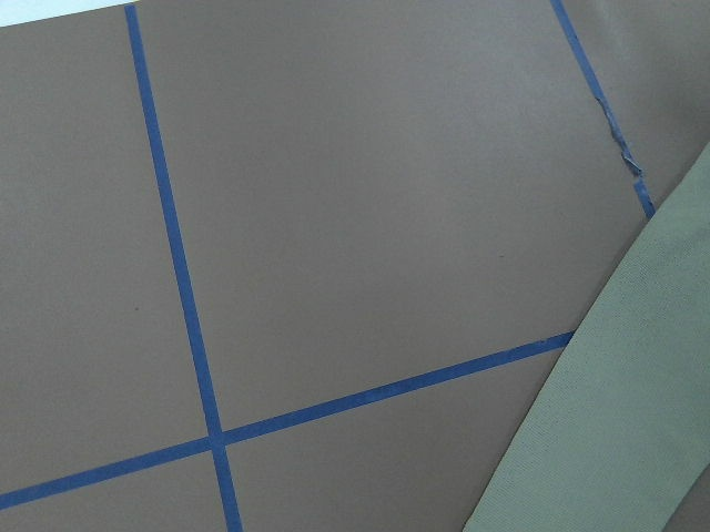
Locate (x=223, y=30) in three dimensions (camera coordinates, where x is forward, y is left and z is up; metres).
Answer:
(0.473, 0.121, 0.219)

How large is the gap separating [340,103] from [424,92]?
0.08m

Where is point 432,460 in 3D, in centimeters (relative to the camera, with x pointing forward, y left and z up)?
(38.7, -5.7, -14.4)

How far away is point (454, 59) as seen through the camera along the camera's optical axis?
48.0 cm

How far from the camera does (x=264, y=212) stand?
0.43 metres

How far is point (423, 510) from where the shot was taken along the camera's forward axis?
37.8 cm

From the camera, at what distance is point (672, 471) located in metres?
0.39

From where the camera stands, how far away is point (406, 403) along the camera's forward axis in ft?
1.30

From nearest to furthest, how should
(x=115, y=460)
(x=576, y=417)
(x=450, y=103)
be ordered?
1. (x=115, y=460)
2. (x=576, y=417)
3. (x=450, y=103)

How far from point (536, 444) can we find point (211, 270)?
28.7 centimetres

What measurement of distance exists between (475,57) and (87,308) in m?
0.40

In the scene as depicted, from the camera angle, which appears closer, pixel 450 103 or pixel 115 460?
pixel 115 460

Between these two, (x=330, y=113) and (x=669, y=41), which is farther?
(x=669, y=41)

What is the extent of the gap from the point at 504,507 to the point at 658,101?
390mm

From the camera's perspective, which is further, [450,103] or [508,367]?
[450,103]

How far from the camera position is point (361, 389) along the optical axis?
15.66 inches

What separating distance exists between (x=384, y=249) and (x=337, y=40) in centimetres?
20.6

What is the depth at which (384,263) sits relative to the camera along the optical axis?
0.42 m

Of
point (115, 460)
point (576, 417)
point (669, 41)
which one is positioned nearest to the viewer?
point (115, 460)

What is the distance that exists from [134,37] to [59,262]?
215 mm

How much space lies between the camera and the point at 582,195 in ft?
1.48

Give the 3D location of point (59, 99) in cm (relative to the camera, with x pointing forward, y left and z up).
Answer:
(44.5, 25.6, 14.7)

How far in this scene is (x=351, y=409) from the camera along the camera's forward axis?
0.39 metres
